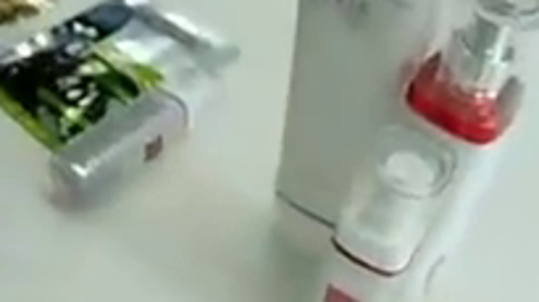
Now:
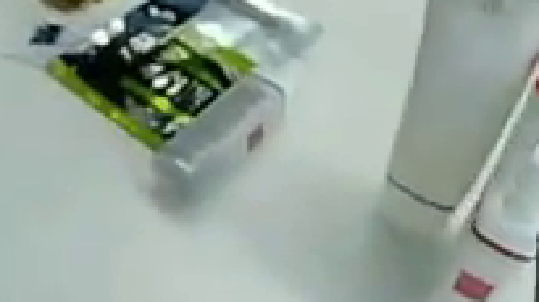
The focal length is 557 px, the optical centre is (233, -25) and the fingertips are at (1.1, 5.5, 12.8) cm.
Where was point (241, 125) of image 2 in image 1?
[138, 134]
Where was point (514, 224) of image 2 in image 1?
[371, 236]
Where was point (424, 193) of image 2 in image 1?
[309, 206]
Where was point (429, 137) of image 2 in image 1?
[308, 150]
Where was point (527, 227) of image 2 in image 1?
[385, 239]
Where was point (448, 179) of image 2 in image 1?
[329, 193]
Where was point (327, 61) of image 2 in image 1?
[239, 80]
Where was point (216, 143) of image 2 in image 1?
[111, 150]
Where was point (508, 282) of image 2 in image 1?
[374, 298]
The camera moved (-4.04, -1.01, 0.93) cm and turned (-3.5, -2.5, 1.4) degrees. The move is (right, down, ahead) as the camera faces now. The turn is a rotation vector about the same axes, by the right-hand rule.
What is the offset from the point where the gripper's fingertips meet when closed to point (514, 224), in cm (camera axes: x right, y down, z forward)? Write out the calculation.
In image 1: (371, 236)
Lens distortion: too large to triangulate
Estimated depth ≈ 15.8 cm
Right of the camera ≈ 9.5 cm
Down from the camera ≈ 8.5 cm
Offset = (right, down, depth) − fingertips = (9.5, 8.5, 15.8) − (1.1, 5.5, 12.8) = (8.4, 3.0, 3.0) cm
If I closed now, would that point be between the fingertips? no
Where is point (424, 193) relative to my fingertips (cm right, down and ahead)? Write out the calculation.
In image 1: (309, 206)
Lens distortion: too large to triangulate
Estimated depth ≈ 23.5 cm
Right of the camera ≈ 8.9 cm
Down from the camera ≈ 10.2 cm
Offset = (right, down, depth) − fingertips = (8.9, 10.2, 23.5) − (1.1, 5.5, 12.8) = (7.8, 4.7, 10.7) cm
If I closed now, would that point be between the fingertips? no
